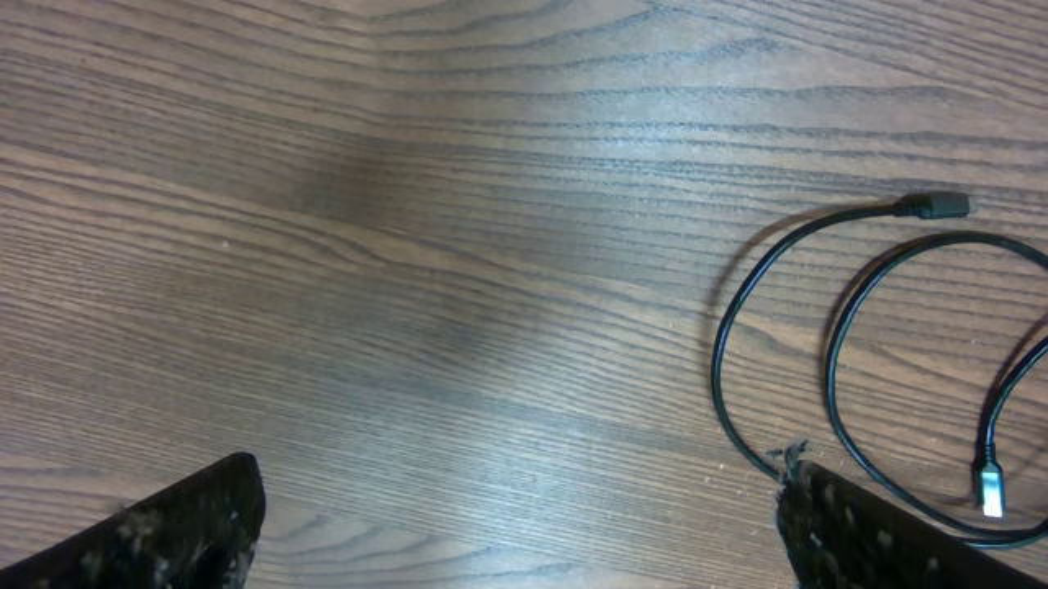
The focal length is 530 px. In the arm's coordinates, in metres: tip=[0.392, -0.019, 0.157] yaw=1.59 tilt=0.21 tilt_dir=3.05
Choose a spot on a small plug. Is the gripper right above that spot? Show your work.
Small plug: pixel (929, 205)
Going straight down, the gripper lands at: (517, 280)
Offset right in the picture ≈ 0.192 m
Offset up in the picture ≈ 0.037 m
Picture right, in the arm's axes = (cos(yaw), sin(yaw)) = (cos(1.59), sin(1.59)) = (-0.019, 1.000)
Picture up, in the arm's axes = (-sin(yaw), cos(yaw)) = (-1.000, -0.019)
Move = offset right × picture right + offset up × picture up = 0.192 × (-0.019, 1.000) + 0.037 × (-1.000, -0.019) = (-0.041, 0.191) m
Goal = tip + move = (0.392, -0.019) + (-0.041, 0.191) = (0.351, 0.172) m
Distance to move = √((-0.041)² + 0.191²) = 0.195 m
Lined up (within 0.02 m)? 0.195 ≥ 0.02, so no
